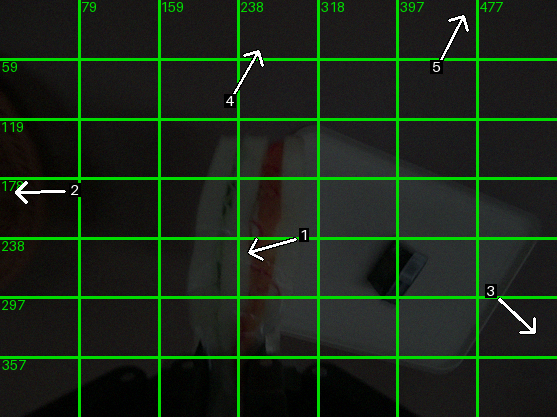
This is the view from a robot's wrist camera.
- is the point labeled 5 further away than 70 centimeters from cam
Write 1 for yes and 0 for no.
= 0
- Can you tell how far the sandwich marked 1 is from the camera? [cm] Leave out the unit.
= 13.3
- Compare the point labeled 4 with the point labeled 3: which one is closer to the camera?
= point labeled 4
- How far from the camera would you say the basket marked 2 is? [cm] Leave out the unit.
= 34.8
